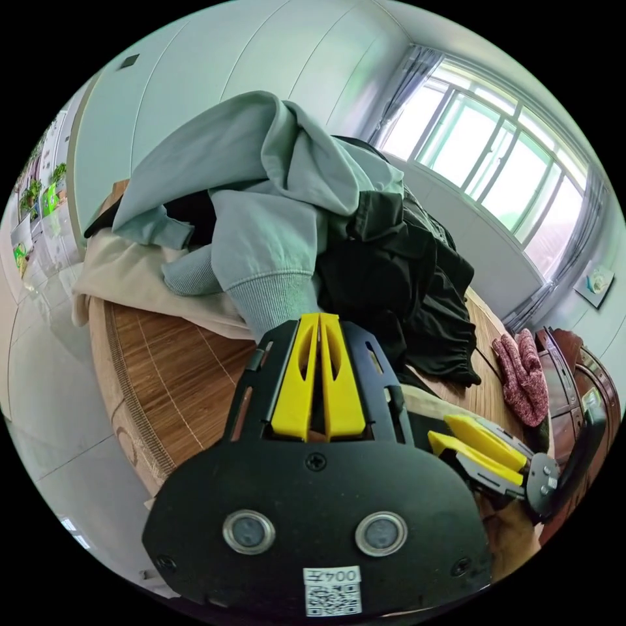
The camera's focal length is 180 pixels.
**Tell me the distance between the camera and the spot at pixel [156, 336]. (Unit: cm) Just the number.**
19.0

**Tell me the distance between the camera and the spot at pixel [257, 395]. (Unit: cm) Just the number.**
7.0

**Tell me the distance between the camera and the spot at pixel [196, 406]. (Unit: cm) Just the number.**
16.7

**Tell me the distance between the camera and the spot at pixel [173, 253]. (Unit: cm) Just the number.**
25.5

